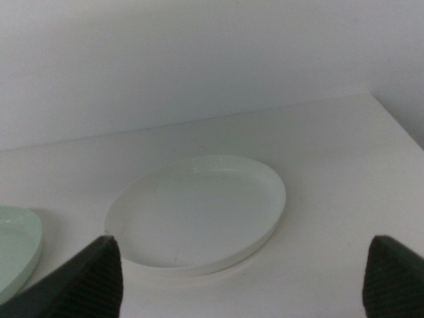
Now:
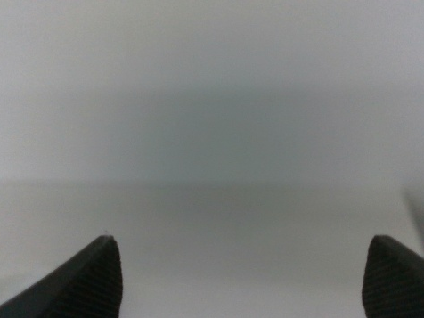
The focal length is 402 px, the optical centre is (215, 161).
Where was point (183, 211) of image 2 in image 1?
[138, 150]
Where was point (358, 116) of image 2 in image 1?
[304, 21]
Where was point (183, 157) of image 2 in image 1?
[133, 99]
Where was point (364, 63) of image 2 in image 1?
out of view
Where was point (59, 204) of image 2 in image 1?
[2, 167]
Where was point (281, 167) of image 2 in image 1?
[237, 94]
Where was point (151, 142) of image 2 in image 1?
[96, 86]
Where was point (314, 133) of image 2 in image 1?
[264, 48]
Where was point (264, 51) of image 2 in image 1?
out of view
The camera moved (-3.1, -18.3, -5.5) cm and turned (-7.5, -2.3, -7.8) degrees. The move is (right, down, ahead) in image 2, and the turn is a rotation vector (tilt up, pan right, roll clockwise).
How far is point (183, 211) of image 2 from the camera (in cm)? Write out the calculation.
In image 1: (138, 150)
Lens distortion: small
Without the rotation = (138, 150) rotated by (7.5, 2.3, 7.8) degrees = (159, 88)
Parallax in y = 88 - 211 = -123 px
Pixels from centre = 88 - 161 = -73 px
Depth = (focal length * move down - pixels from centre * move ahead) / parallax = (402 * (-18.3) - (-73) * (-5.5)) / (-123) = (-7356.6 - 401.5) / (-123) = -7758.1 / (-123) = 63.1 cm
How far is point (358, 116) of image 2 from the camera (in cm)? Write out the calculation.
In image 1: (304, 21)
Lens distortion: small
Without the rotation = (304, 21) rotated by (7.5, 2.3, 7.8) degrees = (350, -27)
Parallax in y = -27 - 116 = -143 px
Pixels from centre = -27 - 161 = -188 px
Depth = (focal length * move down - pixels from centre * move ahead) / parallax = (402 * (-18.3) - (-188) * (-5.5)) / (-143) = (-7356.6 - 1034) / (-143) = -8390.6 / (-143) = 58.7 cm
